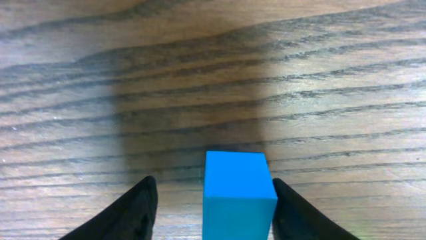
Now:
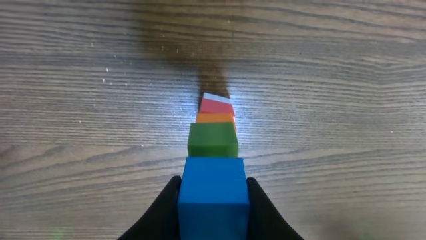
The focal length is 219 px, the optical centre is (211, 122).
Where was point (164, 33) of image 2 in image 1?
out of view
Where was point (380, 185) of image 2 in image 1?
[416, 134]
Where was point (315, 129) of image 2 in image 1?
out of view
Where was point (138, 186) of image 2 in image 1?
out of view
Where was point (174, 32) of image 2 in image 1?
out of view
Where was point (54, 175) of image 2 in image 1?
out of view
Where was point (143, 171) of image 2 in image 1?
out of view
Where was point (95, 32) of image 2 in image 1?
out of view
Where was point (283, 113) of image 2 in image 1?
out of view
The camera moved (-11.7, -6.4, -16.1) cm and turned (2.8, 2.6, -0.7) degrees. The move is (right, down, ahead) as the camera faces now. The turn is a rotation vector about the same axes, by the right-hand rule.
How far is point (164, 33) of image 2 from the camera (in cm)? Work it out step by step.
Same point in image 1: out of view, so can't triangulate
Depth by eye ≈ 18.3 cm
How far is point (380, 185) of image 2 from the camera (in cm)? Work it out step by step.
Same point in image 1: (416, 134)
Lens distortion: small
With the camera's turn undone = (416, 134) rotated by (-2.8, -2.6, 0.7) degrees = (399, 146)
Parallax in y = 146 - 185 = -39 px
Pixels from centre = 146 - 122 = 24 px
Depth = (focal length * move down - pixels from centre * move ahead) / parallax = (219 * (-6.4) - 24 * (-16.1)) / (-39) = (-1401.6 - (-386.4)) / (-39) = -1015.2 / (-39) = 26.0 cm
